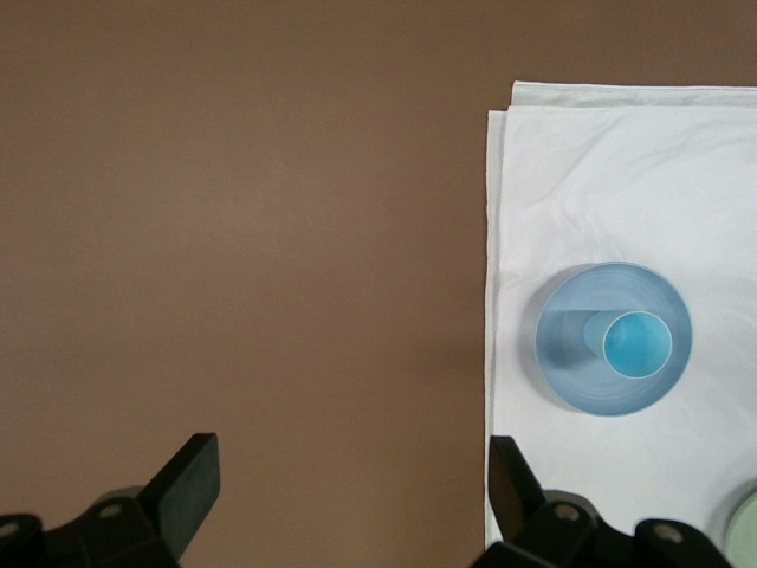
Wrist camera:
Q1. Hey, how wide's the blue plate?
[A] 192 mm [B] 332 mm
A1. [A] 192 mm

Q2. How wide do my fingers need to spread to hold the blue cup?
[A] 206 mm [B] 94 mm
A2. [B] 94 mm

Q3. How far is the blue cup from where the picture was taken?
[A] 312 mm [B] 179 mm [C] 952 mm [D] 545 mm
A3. [D] 545 mm

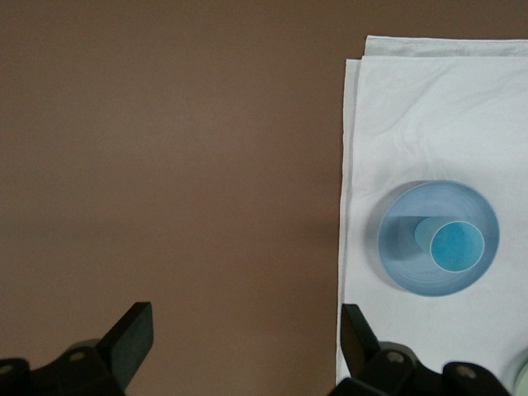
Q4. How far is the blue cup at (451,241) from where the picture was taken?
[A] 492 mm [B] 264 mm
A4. [A] 492 mm

